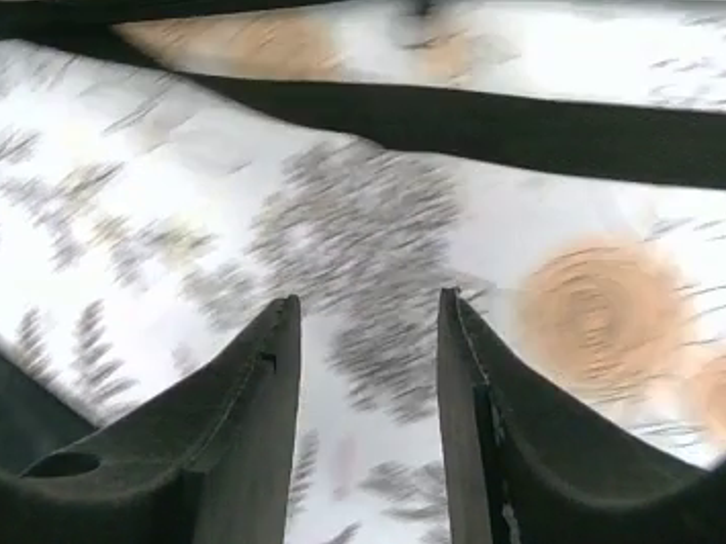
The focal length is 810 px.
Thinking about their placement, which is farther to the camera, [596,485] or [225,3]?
[225,3]

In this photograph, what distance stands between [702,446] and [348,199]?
110 mm

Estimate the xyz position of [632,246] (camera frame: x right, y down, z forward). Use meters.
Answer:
(0.067, -0.006, 0.198)

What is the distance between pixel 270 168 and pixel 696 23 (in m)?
0.11

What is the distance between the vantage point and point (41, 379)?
23.8cm

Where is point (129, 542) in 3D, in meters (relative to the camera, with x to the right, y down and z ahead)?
(-0.014, 0.017, 0.051)

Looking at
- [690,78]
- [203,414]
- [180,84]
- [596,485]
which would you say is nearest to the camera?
[596,485]

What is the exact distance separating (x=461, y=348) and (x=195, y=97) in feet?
0.42

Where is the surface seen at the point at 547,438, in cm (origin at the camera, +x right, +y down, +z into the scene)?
(1.9, 1.7, 8.4)

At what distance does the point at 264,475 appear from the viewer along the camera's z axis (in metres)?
0.11

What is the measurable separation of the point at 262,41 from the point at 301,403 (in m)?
0.10

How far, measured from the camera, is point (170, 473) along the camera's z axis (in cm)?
7.2

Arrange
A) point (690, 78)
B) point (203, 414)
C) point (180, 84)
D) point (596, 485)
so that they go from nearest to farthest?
point (596, 485)
point (203, 414)
point (690, 78)
point (180, 84)

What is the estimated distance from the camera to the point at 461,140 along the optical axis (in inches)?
7.94

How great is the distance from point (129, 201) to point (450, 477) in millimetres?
133

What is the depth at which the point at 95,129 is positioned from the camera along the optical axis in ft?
0.72

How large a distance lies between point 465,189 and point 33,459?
0.499 ft

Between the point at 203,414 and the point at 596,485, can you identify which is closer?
the point at 596,485

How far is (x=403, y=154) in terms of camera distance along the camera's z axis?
0.673 feet

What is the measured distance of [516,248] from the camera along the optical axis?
0.20 m

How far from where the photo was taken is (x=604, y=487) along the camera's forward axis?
0.223 ft

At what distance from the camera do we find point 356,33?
20.2 cm
